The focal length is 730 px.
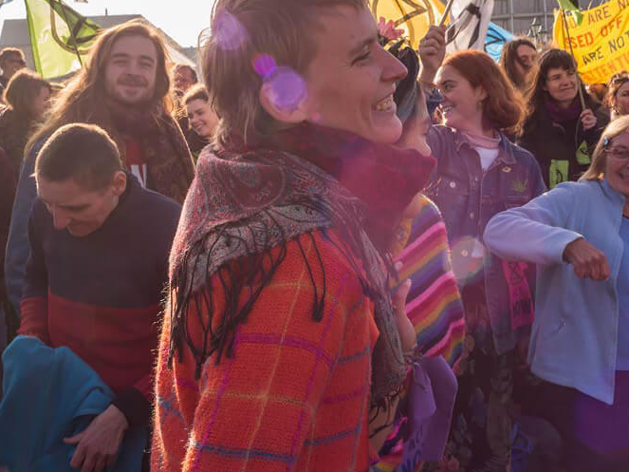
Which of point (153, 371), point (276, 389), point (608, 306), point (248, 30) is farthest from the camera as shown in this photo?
point (608, 306)

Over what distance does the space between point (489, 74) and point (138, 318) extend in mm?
2058

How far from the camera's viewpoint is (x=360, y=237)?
39.4 inches

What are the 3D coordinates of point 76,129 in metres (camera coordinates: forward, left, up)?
(2.35, 0.74, 0.34)

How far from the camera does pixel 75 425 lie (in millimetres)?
2125

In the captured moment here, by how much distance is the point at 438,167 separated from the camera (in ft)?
10.6

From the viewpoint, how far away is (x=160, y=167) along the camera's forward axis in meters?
3.09

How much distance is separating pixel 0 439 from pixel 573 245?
5.94ft

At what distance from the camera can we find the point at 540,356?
2.78m

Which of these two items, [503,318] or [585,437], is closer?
[585,437]

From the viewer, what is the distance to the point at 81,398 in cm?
213

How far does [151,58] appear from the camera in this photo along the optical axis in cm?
312

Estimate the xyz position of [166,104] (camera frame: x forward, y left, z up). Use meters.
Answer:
(3.23, 0.64, 0.58)

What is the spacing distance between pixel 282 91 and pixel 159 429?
53 centimetres

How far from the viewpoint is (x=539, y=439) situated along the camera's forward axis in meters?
4.02

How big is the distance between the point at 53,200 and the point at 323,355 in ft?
5.26

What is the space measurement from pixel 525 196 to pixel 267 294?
8.67 feet

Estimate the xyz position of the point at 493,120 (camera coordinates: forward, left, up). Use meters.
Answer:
(3.42, -0.86, 0.56)

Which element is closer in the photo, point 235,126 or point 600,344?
point 235,126

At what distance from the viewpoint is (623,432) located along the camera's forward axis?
2.62 m

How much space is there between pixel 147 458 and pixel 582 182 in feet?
6.17

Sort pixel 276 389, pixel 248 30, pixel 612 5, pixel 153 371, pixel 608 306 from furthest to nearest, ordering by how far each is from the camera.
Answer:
pixel 612 5 > pixel 608 306 > pixel 153 371 > pixel 248 30 > pixel 276 389

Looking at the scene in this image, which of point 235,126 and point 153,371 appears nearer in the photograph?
point 235,126
